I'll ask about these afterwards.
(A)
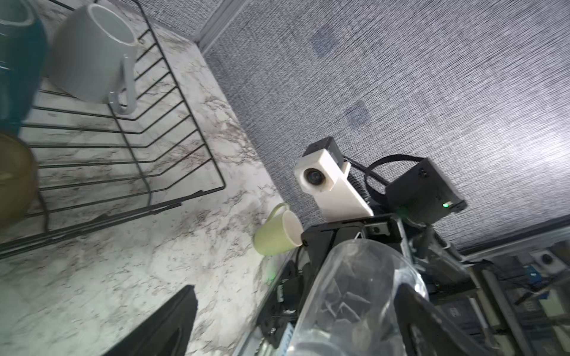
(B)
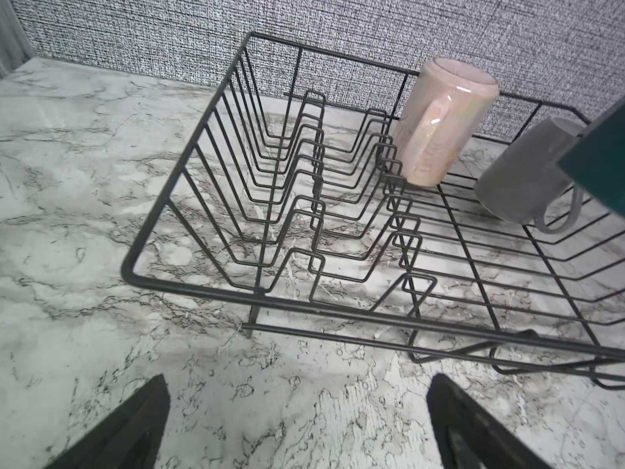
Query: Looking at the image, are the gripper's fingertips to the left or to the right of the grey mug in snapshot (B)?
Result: left
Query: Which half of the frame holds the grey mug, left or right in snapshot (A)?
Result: left
